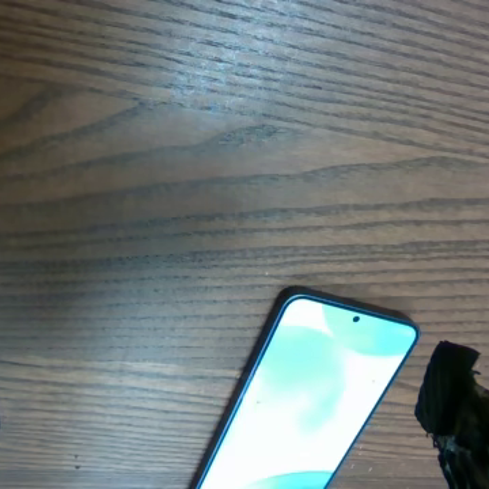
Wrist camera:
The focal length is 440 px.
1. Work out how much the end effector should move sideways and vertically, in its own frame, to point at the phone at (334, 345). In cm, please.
6.9 right; 6.4 down
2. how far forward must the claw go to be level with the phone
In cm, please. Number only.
9.9
